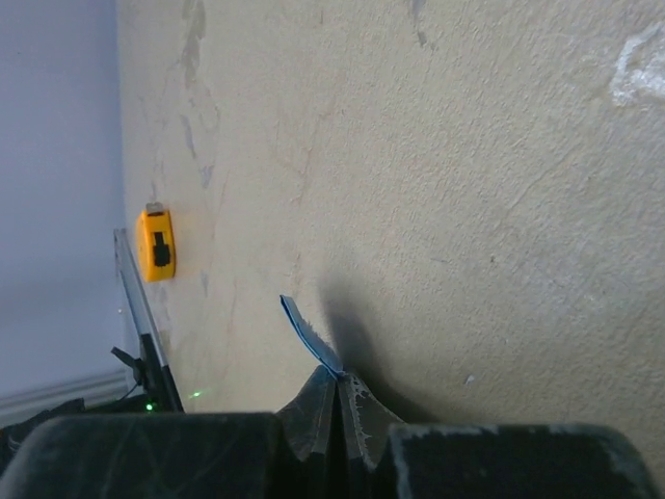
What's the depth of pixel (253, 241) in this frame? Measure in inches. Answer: 8.5
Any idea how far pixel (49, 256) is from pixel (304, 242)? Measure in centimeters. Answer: 58.4
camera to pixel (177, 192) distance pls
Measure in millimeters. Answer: 338
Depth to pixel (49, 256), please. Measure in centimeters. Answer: 61.9
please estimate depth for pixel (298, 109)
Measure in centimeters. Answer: 16.3
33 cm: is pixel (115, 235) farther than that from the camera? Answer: yes
